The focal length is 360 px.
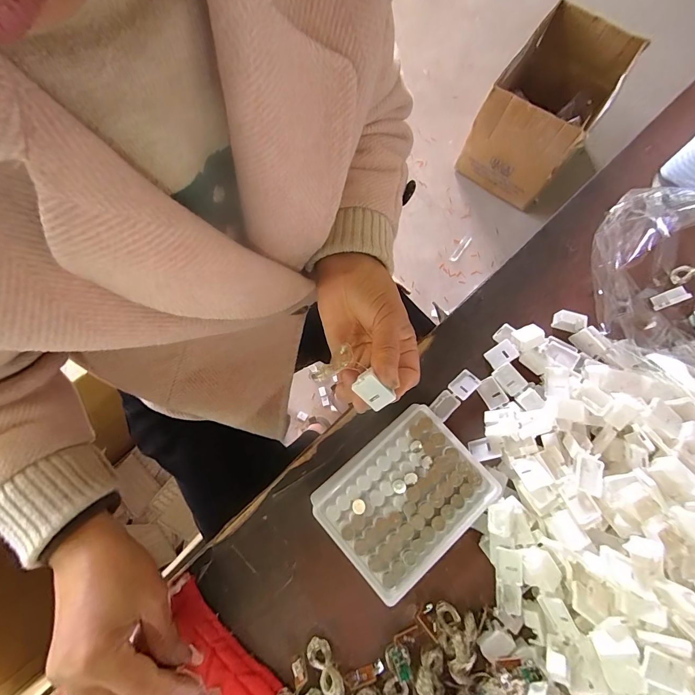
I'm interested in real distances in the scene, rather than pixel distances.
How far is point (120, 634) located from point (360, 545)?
0.17 m

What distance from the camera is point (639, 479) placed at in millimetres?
275

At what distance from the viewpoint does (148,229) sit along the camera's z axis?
168 millimetres

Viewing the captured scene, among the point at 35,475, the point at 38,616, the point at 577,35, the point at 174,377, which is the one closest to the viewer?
the point at 35,475

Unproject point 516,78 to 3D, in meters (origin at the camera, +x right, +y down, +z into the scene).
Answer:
(0.524, -0.840, 1.090)

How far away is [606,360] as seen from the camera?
34.4cm

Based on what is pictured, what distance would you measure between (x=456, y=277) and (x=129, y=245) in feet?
3.54

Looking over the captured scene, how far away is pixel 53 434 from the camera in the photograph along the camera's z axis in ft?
0.94

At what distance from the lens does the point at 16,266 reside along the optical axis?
0.564 ft

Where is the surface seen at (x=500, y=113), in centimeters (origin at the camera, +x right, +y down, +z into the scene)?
(40.9, -62.9, 93.9)

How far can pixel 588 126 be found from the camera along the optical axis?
0.92 metres

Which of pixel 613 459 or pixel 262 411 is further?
pixel 262 411

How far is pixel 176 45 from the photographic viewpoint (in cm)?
15.3

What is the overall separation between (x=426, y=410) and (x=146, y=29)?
0.30m

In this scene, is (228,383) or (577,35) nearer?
(228,383)

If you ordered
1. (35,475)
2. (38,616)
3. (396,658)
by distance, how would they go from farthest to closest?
1. (38,616)
2. (396,658)
3. (35,475)

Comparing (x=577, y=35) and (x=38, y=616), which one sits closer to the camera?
(x=38, y=616)

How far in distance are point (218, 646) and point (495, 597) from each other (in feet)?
0.77

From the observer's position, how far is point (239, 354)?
405 mm

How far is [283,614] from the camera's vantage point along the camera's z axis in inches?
12.28

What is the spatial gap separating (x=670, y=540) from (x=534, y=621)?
0.396 feet

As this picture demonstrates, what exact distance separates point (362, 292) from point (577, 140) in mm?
976

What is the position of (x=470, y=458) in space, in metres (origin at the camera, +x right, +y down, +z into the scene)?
(0.102, 0.093, 0.306)
